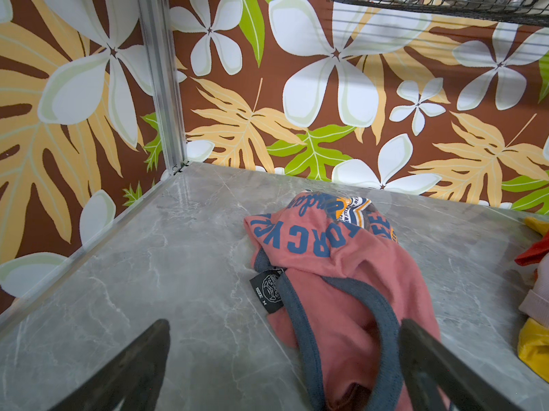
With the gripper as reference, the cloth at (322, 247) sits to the right.
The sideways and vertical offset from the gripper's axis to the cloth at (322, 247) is 0.04 m right and 0.05 m down.
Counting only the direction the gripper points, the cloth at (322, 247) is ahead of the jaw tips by 0.13 m.
